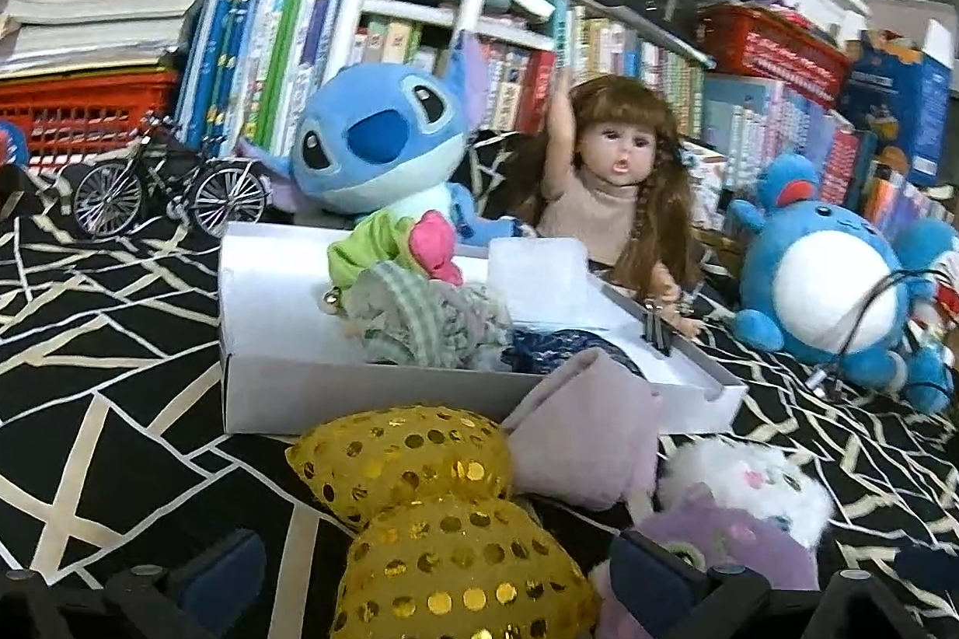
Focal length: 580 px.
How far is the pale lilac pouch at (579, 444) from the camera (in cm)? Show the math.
Real span: about 6.1 cm
Opposite edges: (577, 506), (582, 352)
Span in pixels = sqrt((582 - 577)^2 + (506 - 352)^2) = 154 px
Depth = focal length * real span / span in pixels = 580 * 6.1 / 154 = 23.0 cm
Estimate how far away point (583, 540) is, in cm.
22.2
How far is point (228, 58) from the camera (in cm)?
44.0
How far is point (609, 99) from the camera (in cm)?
45.2
